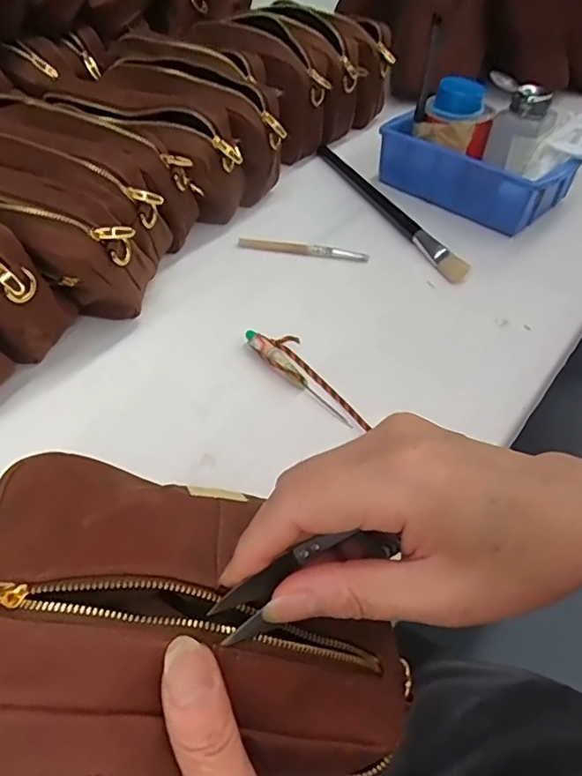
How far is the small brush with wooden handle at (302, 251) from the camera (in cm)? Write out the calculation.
Edges: (238, 241), (368, 258)
True size ≈ 13.3 cm
Size in pixels = √((368 − 238)² + (258 − 241)²) = 131 px
Focal length ≈ 550 px
Distance = focal length × true size ÷ size in pixels = 550 × 13.3 ÷ 131 = 55.8 cm
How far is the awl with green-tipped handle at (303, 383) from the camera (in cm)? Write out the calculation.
Edges: (246, 331), (352, 425)
True size ≈ 10.9 cm
Size in pixels = √((352 − 246)² + (425 − 331)²) = 142 px
Distance = focal length × true size ÷ size in pixels = 550 × 10.9 ÷ 142 = 42.2 cm
